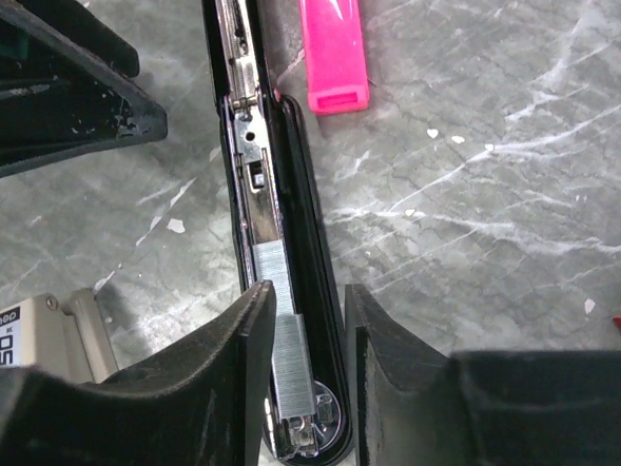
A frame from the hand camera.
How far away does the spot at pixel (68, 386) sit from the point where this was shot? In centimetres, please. About 3.8 cm from the camera.
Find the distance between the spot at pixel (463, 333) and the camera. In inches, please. Estimated at 7.2 in.
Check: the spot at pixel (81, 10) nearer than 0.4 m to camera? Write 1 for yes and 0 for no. 1
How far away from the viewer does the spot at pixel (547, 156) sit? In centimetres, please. Somewhere near 18.3 cm.
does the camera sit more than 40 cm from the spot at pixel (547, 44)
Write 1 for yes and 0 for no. 0
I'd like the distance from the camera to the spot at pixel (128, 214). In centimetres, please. Its depth is about 21.8 cm.
